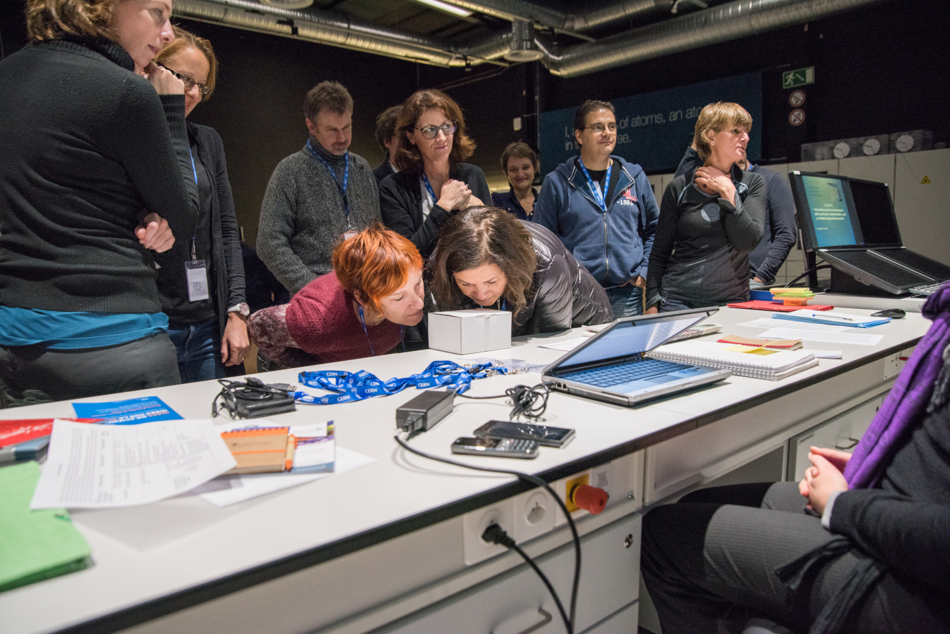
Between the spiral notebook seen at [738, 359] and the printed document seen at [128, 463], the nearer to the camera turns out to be the printed document.
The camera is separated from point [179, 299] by 1.71 meters.
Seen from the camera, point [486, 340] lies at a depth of 1.73 meters.
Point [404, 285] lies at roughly 1.62 meters from the camera.
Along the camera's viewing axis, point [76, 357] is 1.24 meters out.
